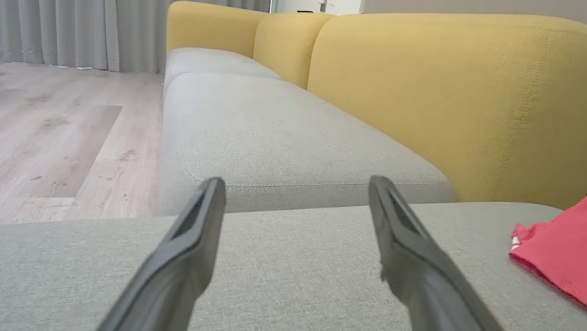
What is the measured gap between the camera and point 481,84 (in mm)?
736

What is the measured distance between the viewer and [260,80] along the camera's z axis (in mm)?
1424

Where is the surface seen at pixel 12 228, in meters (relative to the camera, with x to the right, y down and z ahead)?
(-0.272, 0.061, 0.342)

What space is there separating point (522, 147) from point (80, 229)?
2.427ft

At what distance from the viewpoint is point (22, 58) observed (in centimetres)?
297.2

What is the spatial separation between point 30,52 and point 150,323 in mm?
3786

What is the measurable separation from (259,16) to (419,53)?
1.977 m

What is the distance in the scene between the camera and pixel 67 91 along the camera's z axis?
7.527 feet

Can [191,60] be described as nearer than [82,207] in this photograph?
No

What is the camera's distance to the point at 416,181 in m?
0.681

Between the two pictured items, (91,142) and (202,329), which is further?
(91,142)

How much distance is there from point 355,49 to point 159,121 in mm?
1200

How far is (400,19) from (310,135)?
1.844 feet

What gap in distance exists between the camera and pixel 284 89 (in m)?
1.302

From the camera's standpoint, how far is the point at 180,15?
251.5 cm

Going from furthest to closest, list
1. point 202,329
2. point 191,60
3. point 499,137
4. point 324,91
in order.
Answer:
point 191,60 → point 324,91 → point 499,137 → point 202,329

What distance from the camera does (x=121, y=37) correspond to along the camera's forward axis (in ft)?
10.356

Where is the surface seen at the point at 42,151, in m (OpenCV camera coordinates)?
(-0.983, -0.057, 1.389)

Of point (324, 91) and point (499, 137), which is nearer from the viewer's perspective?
point (499, 137)

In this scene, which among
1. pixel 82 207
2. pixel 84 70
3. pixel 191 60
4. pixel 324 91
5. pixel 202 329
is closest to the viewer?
pixel 202 329

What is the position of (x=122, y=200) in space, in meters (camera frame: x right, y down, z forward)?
(-0.538, 0.109, 1.127)

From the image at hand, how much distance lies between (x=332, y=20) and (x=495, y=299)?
143.9 centimetres

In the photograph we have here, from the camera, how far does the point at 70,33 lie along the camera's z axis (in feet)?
9.921
